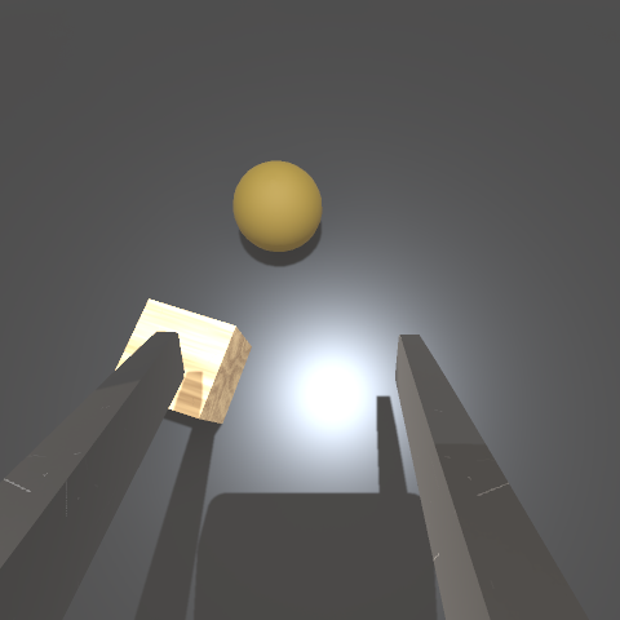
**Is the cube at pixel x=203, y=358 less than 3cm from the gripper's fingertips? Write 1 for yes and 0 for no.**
0

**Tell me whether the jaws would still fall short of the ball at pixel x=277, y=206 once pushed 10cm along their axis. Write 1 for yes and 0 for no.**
0

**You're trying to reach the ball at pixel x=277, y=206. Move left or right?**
left

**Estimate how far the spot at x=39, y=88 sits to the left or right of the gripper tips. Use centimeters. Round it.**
left: 16cm

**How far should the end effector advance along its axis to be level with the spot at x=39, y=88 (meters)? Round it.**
0.17m

